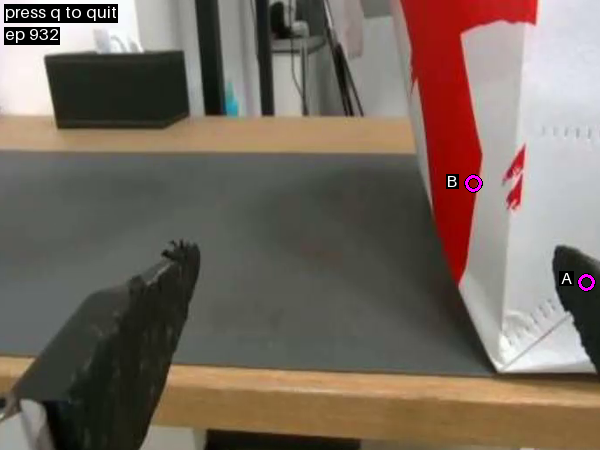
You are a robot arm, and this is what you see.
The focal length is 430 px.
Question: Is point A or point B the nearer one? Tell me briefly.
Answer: Point A is nearer the lens.

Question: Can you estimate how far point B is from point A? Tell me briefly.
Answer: Somewhere around 14.0cm.

